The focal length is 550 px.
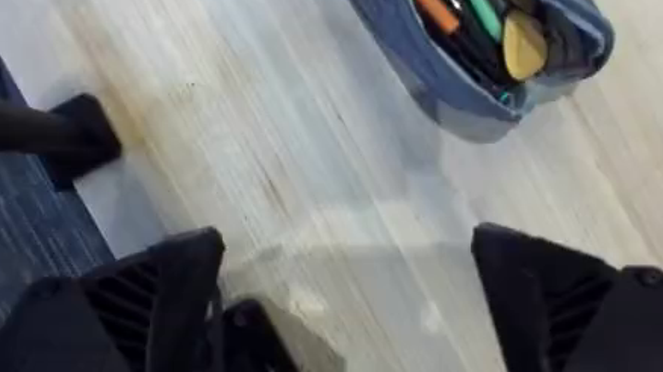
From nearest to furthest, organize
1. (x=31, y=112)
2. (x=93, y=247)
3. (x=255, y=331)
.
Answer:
(x=31, y=112) → (x=255, y=331) → (x=93, y=247)

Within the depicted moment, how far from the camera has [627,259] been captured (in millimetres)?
365

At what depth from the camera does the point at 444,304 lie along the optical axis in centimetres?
36.6

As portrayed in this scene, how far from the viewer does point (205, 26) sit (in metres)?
0.370

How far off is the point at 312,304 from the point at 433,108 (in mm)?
154

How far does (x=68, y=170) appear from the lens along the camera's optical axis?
36.2 centimetres

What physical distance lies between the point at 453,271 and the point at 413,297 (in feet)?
0.103

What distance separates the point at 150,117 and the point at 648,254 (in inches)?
13.55

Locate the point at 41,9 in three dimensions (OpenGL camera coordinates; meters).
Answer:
(-0.191, 0.116, -0.372)

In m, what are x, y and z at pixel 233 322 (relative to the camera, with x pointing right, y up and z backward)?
(-0.063, -0.089, -0.357)

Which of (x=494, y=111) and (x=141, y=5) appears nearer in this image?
(x=494, y=111)

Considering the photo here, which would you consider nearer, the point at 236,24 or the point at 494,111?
the point at 494,111

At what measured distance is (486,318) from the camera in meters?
0.366

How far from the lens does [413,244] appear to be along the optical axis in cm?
36.7

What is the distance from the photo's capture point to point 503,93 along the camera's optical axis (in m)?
0.343

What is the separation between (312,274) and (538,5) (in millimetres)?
217

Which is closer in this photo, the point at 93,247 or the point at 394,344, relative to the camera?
the point at 394,344

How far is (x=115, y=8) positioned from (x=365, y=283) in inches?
9.67

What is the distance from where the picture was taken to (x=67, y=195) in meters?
1.242

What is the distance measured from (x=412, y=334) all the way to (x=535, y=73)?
185mm

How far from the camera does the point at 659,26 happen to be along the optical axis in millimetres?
365

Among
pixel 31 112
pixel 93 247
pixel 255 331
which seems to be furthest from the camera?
pixel 93 247

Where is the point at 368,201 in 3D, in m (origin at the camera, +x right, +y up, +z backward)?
(0.025, -0.011, -0.368)
